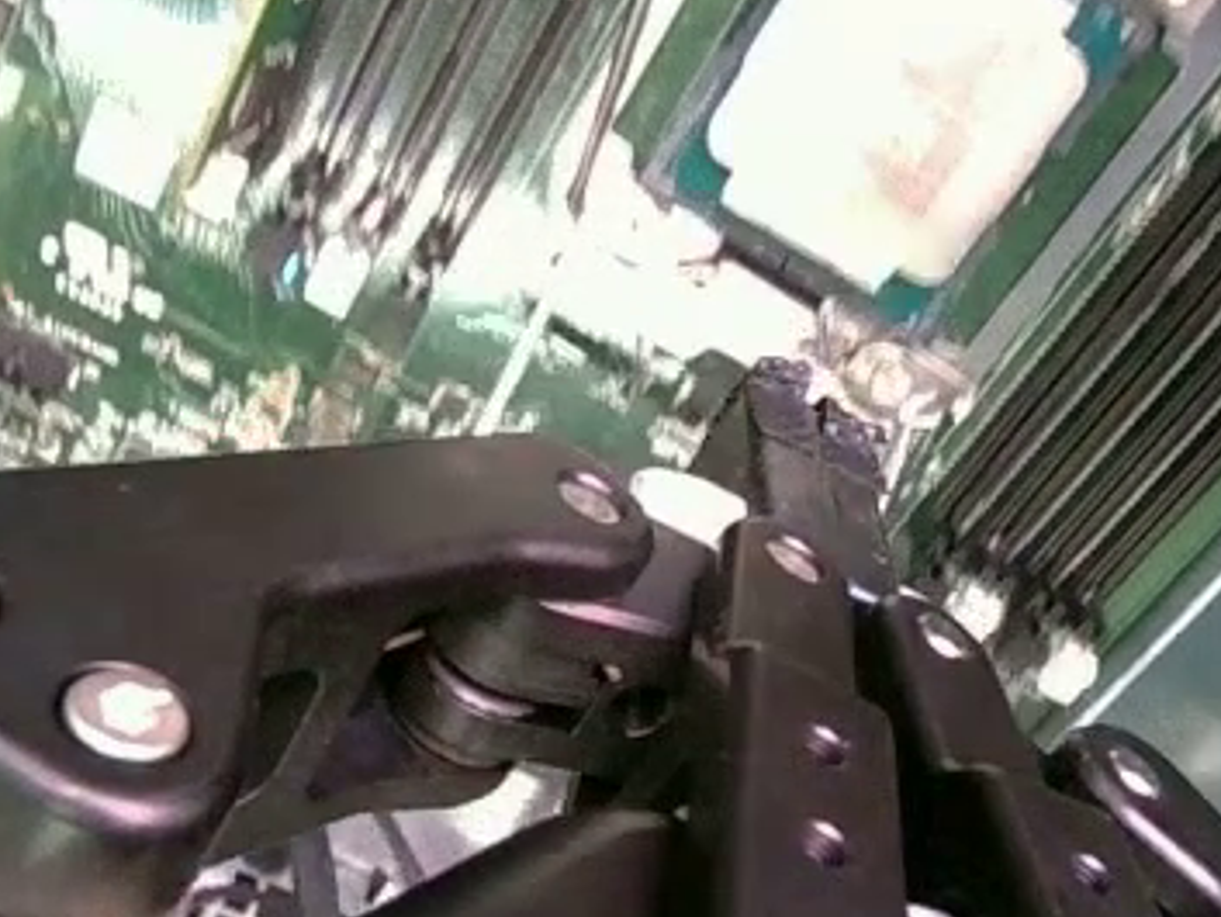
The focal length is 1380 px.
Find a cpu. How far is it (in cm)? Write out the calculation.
Pixel: (904, 77)
Endpoints: (773, 16), (1023, 183)
Size in pixels = √((1023 − 773)² + (183 − 16)²) = 301 px
Real size ≈ 4.3 cm
Distance from the camera = focal length × real size ÷ size in pixels = 1380 × 4.3 ÷ 301 = 19.7 cm
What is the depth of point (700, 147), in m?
0.201
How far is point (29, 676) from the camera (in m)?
0.068
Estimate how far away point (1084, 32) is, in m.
0.190
